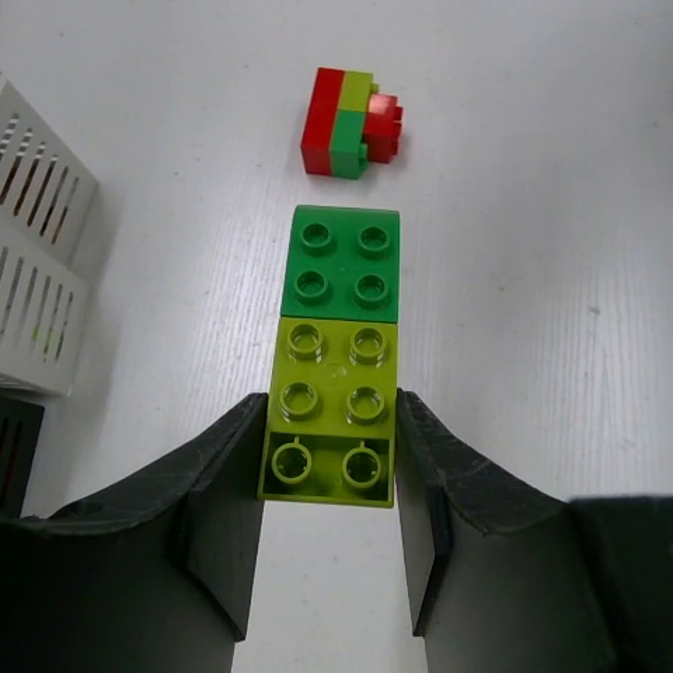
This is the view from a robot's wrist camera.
If you slide a sheet of paper down over the printed photo from its top edge, which of the green brick at pixel x=341, y=276 or the yellow-green brick at pixel x=356, y=90 gets hidden first?
Answer:
the yellow-green brick
With a dark bar growing down from the image's top, would the green brick at pixel x=341, y=276 stay uncovered longer than the yellow-green brick at pixel x=356, y=90?
Answer:
yes
If depth is the z coordinate along the optical axis, pointing away from the lens, is the depth of the green lego at pixel x=348, y=150 higher than that of the green brick at pixel x=341, y=276?
Answer:
yes
Is it correct to say that the green lego at pixel x=348, y=150 sits farther from the camera than the green brick at pixel x=341, y=276?
Answer:
yes
